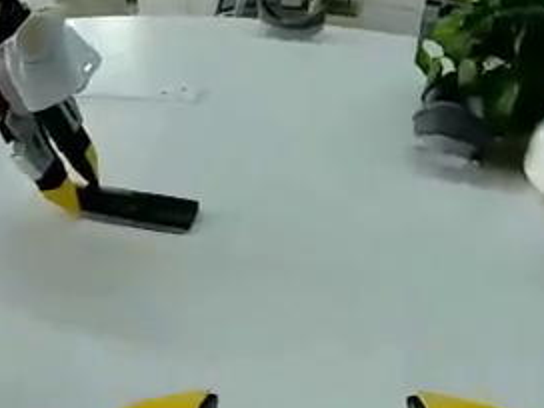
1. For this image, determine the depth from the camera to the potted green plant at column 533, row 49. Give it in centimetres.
42.5 cm, roughly.
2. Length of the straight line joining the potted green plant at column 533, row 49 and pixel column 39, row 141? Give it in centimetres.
It comes to 55.4 cm.
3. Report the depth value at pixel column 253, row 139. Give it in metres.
Around 0.551 m.
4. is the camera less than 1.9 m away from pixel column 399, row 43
Yep.
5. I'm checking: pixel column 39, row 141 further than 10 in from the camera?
Yep.
